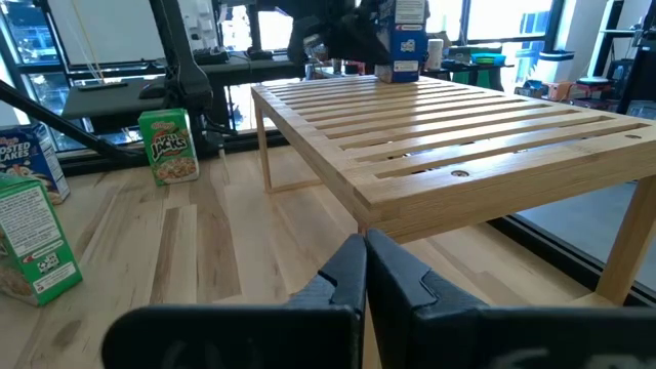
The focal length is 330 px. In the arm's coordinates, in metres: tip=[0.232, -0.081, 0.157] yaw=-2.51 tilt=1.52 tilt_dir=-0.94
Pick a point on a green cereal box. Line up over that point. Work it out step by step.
Green cereal box: at (39, 271)
Where the gripper would land: below the image
Offset right in the image ≈ -0.301 m
Offset up in the image ≈ 0.167 m
Image right, in the arm's axes = (cos(yaw), sin(yaw)) = (cos(-2.51), sin(-2.51)) = (-0.807, -0.590)
Image up, in the arm's axes = (-sin(yaw), cos(yaw)) = (0.590, -0.807)
Move = offset right · image right + offset up · image up = -0.301 · (-0.807, -0.590) + 0.167 · (0.590, -0.807) = (0.341, 0.043) m
Goal = tip + move = (0.232, -0.081) + (0.341, 0.043) = (0.573, -0.038) m
Distance to move = √(0.341² + 0.043²) = 0.344 m
Lined up before moving (within 0.02 m)? 0.344 ≥ 0.02, so no
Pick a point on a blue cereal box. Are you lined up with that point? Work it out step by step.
Blue cereal box: at (406, 46)
Where the gripper would land: below the image
Offset right in the image ≈ 0.083 m
Offset up in the image ≈ 0.368 m
Image right, in the arm's axes = (cos(yaw), sin(yaw)) = (cos(-2.51), sin(-2.51)) = (-0.807, -0.590)
Image up, in the arm's axes = (-sin(yaw), cos(yaw)) = (0.590, -0.807)
Move = offset right · image right + offset up · image up = 0.083 · (-0.807, -0.590) + 0.368 · (0.590, -0.807) = (0.150, -0.346) m
Goal = tip + move = (0.232, -0.081) + (0.150, -0.346) = (0.382, -0.427) m
Distance to move = √(0.150² + (-0.346)²) = 0.377 m
Lined up (within 0.02 m)? 0.377 ≥ 0.02, so no
